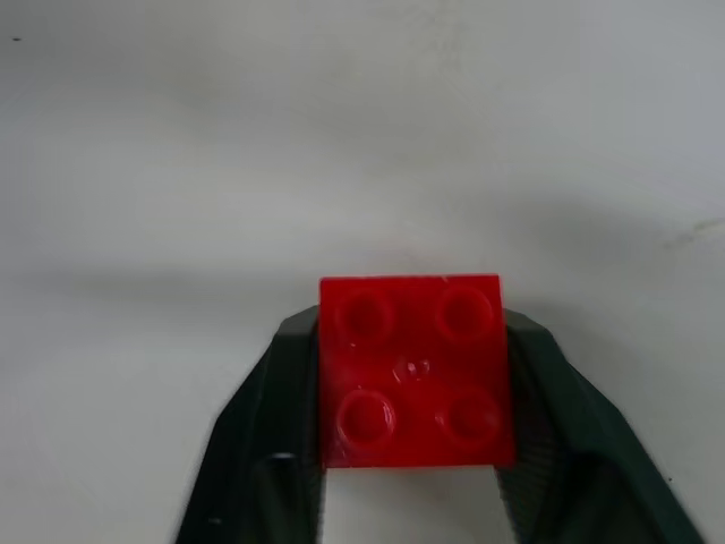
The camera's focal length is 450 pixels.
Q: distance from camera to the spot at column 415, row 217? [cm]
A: Close to 12 centimeters.
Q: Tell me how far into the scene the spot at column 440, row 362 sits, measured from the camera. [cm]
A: About 7 centimeters.
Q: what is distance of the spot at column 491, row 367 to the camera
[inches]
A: The spot at column 491, row 367 sits about 3 inches away.
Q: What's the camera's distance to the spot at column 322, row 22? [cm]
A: Somewhere near 13 centimeters.
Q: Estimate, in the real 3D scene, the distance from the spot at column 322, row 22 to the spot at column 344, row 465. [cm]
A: About 12 centimeters apart.
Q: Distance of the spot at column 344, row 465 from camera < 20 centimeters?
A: yes
